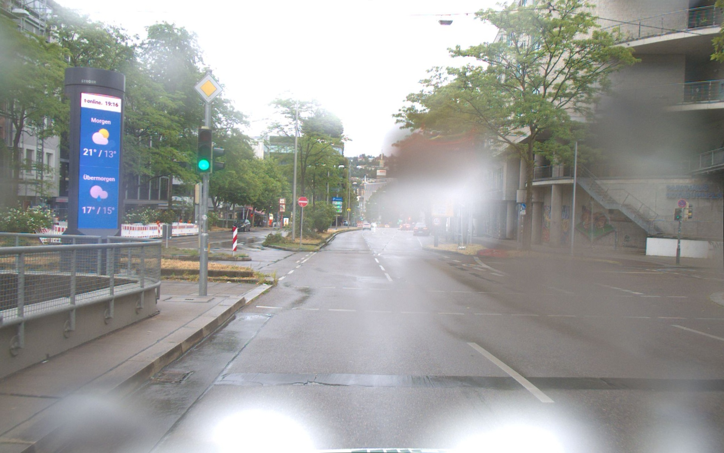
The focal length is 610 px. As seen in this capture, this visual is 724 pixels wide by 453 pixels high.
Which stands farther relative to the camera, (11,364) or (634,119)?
(634,119)

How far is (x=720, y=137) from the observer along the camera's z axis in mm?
40225

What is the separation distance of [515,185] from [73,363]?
62278 millimetres

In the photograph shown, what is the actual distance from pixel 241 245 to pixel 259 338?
18.7 m

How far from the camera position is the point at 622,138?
164ft

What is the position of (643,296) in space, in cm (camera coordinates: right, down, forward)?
(693, 176, 1530)

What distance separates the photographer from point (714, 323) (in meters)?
10.8

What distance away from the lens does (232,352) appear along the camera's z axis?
7.52m

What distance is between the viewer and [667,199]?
3887 cm

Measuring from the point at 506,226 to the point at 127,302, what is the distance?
6119 centimetres

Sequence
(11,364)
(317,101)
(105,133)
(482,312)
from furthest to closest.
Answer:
1. (317,101)
2. (105,133)
3. (482,312)
4. (11,364)

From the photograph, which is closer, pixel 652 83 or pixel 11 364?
pixel 11 364

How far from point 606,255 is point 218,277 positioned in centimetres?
2606

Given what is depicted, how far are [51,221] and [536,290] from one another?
29.9m

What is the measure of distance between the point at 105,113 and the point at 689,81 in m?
42.0

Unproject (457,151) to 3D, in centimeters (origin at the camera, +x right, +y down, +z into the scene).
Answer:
(601, -449, 4061)

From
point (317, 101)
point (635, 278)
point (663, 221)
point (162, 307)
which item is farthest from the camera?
point (317, 101)

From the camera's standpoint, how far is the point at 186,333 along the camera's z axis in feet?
25.9

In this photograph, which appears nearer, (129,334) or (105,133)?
(129,334)

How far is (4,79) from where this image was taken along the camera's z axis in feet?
87.7

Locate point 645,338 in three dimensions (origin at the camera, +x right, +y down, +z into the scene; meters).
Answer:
(4.07, 1.62, 8.95)

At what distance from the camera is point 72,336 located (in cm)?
656

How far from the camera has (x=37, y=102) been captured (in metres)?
32.0
